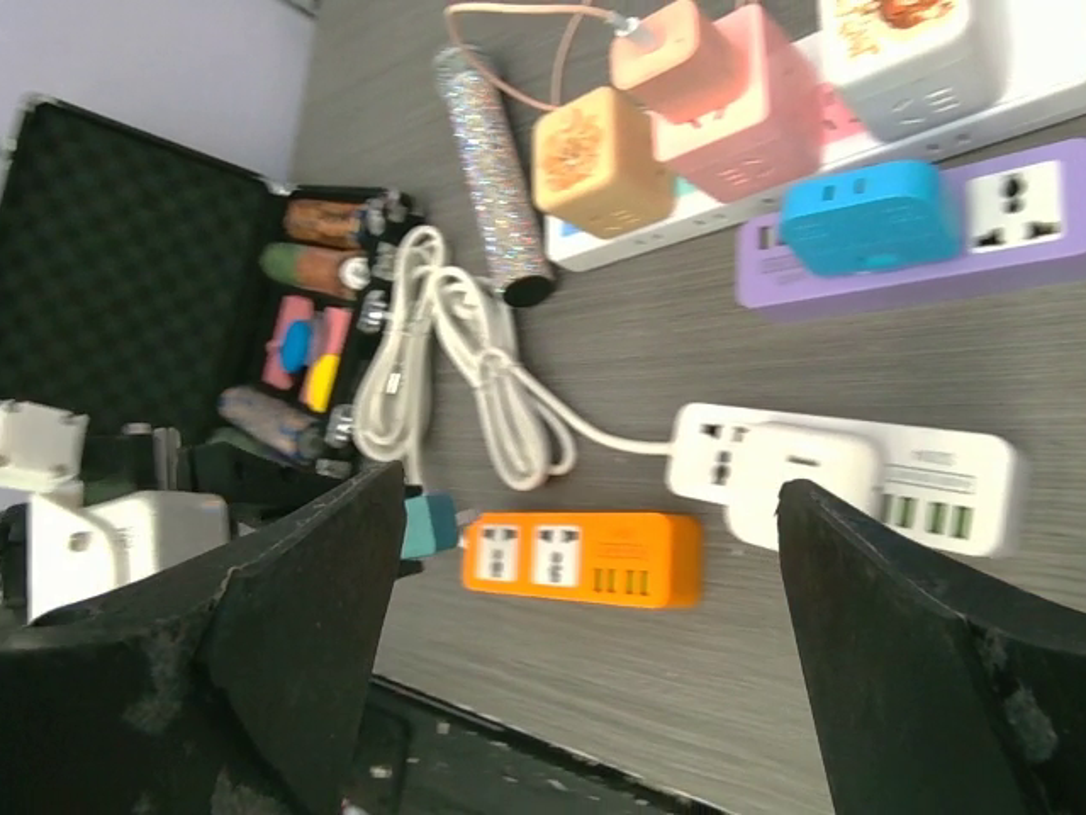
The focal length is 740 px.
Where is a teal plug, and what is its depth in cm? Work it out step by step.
Position in the image: (431, 530)
Edges: (430, 494), (430, 554)
Size in the image = 554 - 494 = 60 px
Physical size ≈ 2.7 cm
Distance from the camera = focal length × physical size / size in the image = 740 × 2.7 / 60 = 33.3 cm
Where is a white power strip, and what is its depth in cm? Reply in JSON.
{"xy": [1061, 60], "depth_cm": 29.3}
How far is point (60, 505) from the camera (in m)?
0.193
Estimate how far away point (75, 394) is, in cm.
66.9
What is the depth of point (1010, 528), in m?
0.290
